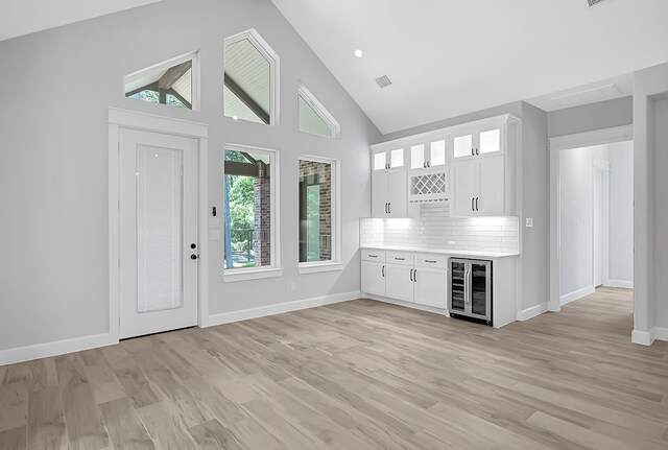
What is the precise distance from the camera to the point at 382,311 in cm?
582

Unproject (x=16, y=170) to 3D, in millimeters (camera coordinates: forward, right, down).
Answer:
(3756, -3052, -521)

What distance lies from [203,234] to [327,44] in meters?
3.43

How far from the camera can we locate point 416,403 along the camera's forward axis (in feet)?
9.44

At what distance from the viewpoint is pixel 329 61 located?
6.28m

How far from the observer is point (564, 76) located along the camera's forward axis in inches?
188

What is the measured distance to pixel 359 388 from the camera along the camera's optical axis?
314 cm

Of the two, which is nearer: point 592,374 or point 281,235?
point 592,374

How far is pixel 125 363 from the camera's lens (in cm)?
372

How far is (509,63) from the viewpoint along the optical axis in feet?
16.1

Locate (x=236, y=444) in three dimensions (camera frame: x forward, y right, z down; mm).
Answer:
(2373, -592, 1330)

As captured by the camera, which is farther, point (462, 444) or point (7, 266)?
point (7, 266)

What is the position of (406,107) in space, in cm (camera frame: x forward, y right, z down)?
(637, 118, -192)

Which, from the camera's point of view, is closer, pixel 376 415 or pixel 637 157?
pixel 376 415

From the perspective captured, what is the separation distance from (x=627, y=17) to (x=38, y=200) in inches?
242

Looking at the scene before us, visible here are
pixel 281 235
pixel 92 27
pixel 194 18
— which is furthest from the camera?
pixel 281 235

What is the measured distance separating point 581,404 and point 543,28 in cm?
383

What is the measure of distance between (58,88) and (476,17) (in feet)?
15.1

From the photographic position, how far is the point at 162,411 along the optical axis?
2.79m

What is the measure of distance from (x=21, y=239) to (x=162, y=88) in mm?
2263

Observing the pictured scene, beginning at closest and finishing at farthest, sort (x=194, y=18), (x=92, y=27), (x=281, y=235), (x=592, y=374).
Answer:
(x=592, y=374)
(x=92, y=27)
(x=194, y=18)
(x=281, y=235)

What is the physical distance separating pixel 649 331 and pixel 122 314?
5.83 meters

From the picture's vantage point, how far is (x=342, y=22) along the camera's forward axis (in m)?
5.53
